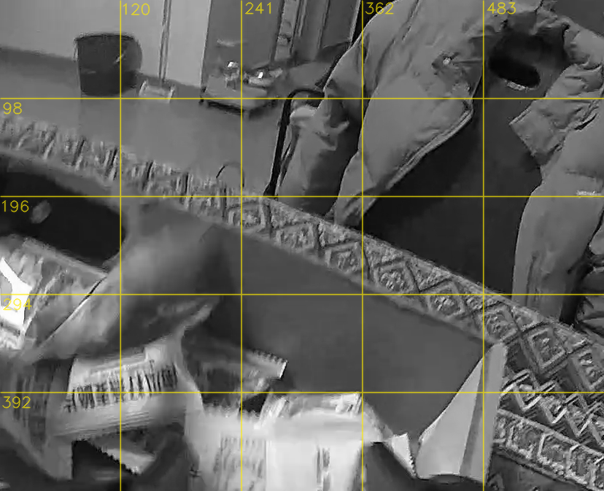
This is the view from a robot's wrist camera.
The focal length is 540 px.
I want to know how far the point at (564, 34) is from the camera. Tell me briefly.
Its depth is about 74.7 centimetres.

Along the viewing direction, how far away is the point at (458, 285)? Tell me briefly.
That's 35.4 centimetres.

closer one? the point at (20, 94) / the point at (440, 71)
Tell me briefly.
The point at (440, 71) is nearer the lens.

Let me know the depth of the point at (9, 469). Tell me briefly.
It's about 18.0 centimetres away.

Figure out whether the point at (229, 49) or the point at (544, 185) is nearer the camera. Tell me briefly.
The point at (544, 185) is the nearer one.

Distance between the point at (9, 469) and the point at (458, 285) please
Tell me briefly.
Somewhere around 28.8 centimetres.

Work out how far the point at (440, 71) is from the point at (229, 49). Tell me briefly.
Close to 214.0 centimetres.

